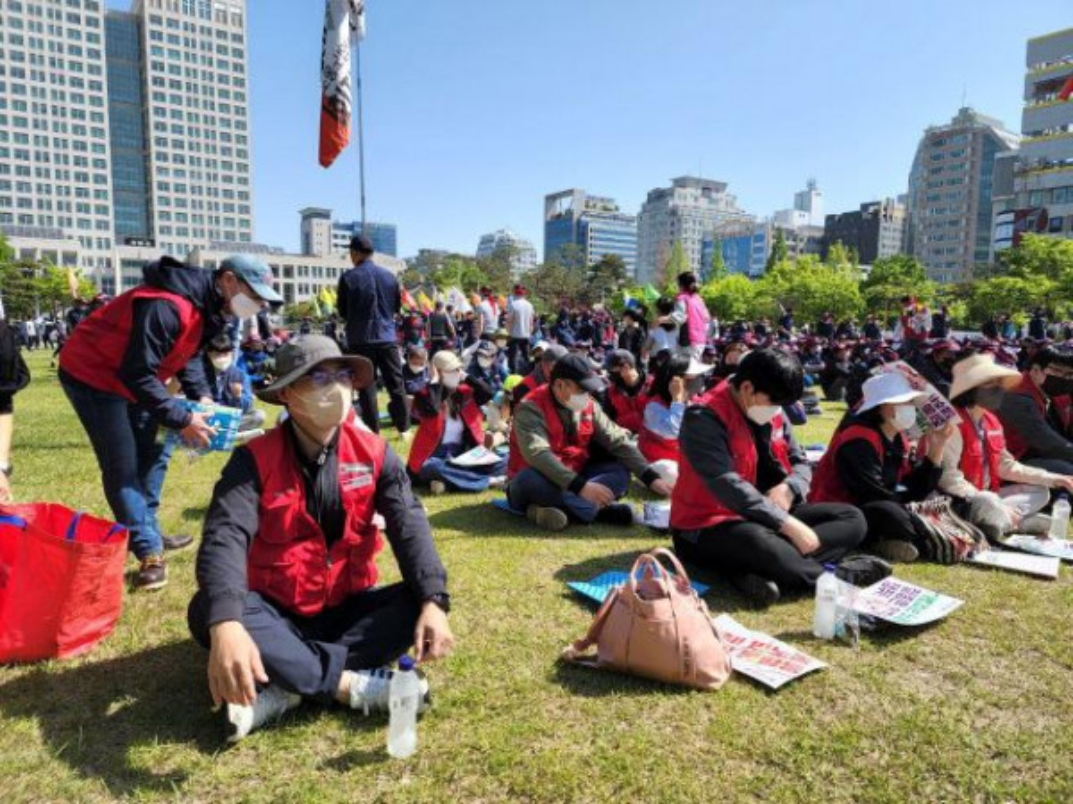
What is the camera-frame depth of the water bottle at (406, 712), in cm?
224.2
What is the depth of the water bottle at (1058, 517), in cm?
457.0
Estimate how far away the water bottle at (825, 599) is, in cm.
313.7
